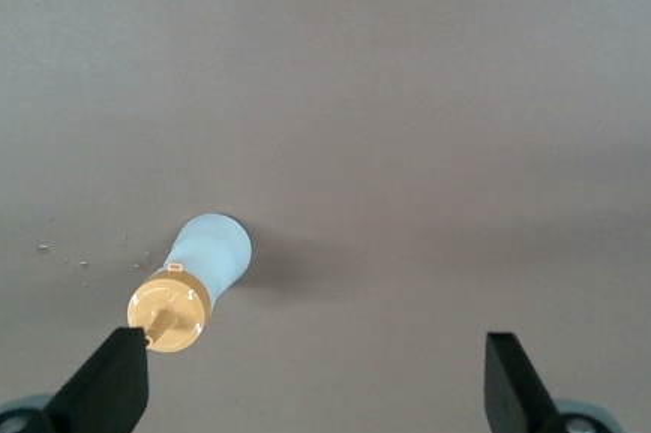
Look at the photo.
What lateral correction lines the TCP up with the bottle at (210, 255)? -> Maybe 10.3 centimetres left.
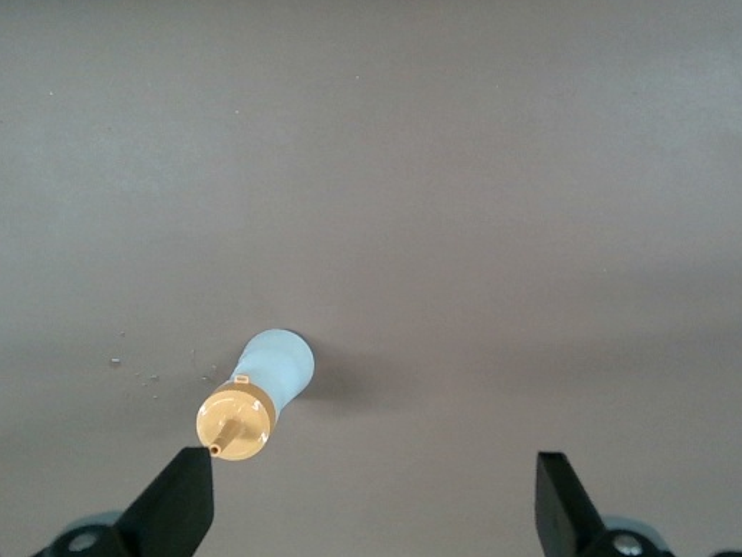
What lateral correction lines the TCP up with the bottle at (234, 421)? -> Maybe 11.4 centimetres left.
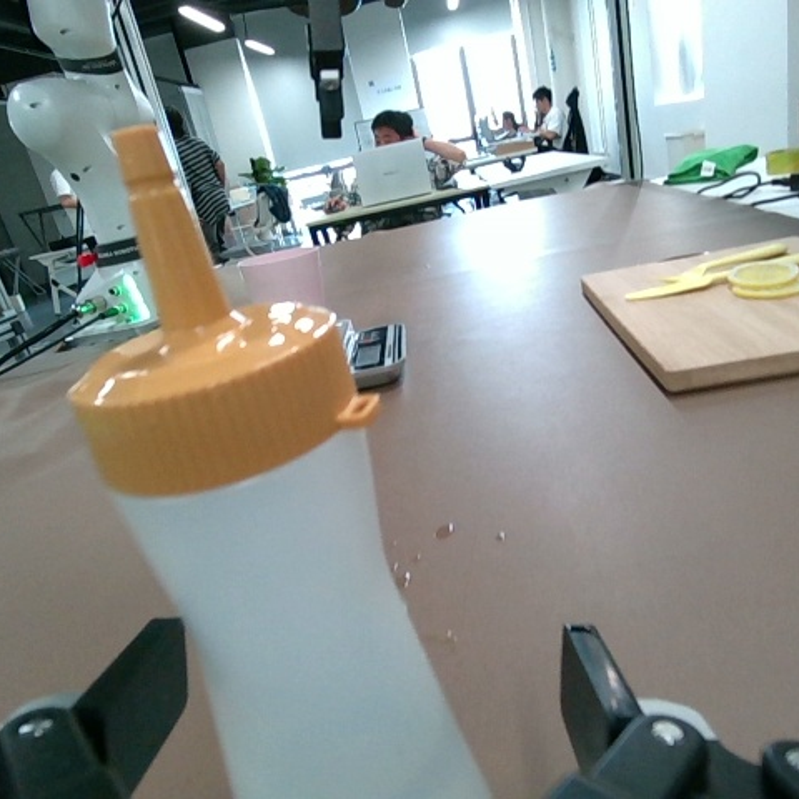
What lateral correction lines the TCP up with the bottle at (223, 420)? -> Maybe 2.1 centimetres left.
